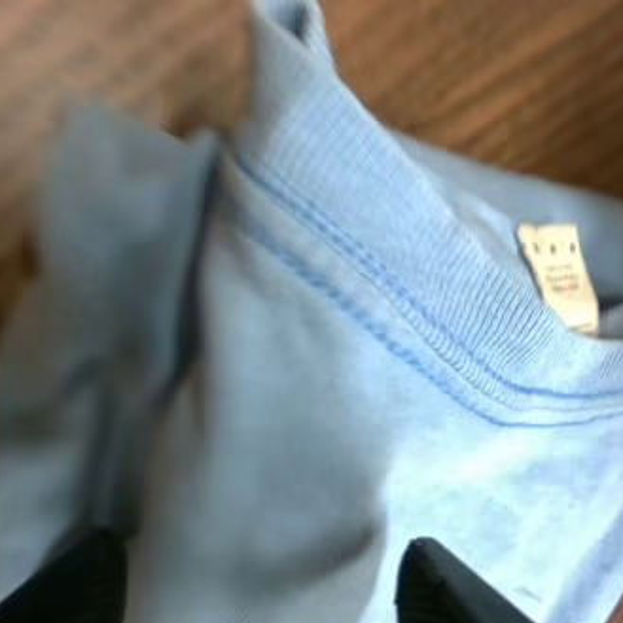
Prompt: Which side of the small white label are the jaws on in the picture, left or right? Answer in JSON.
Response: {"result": "left"}

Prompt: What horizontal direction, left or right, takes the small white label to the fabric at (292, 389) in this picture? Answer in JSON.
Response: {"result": "left"}

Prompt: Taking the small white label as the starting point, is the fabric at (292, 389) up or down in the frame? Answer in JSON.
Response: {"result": "down"}

